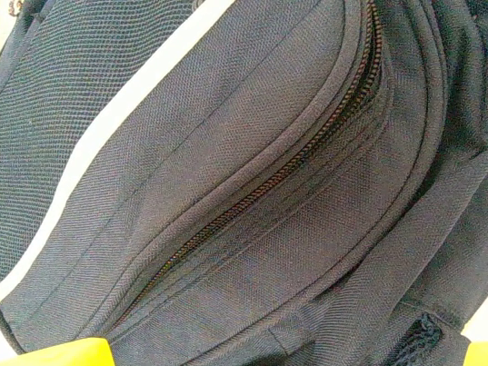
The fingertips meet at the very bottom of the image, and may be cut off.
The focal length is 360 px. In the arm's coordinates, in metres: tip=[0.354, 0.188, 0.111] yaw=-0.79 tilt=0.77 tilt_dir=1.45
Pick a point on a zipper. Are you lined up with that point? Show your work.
Zipper: at (355, 95)
Spot straight below the gripper: (346, 332)
Offset right in the image ~ 0.012 m
Offset up in the image ~ 0.078 m
Image right, in the arm's axes = (cos(yaw), sin(yaw)) = (cos(-0.79), sin(-0.79)) = (0.704, -0.710)
Image up, in the arm's axes = (-sin(yaw), cos(yaw)) = (0.710, 0.704)
Move = offset right * image right + offset up * image up = 0.012 * (0.704, -0.710) + 0.078 * (0.710, 0.704) = (0.064, 0.046) m
New position = tip + move = (0.354, 0.188) + (0.064, 0.046) = (0.418, 0.234) m
Distance to move = sqrt(0.064**2 + 0.046**2) = 0.079 m
Lined up (within 0.02 m)? 0.079 >= 0.02, so no
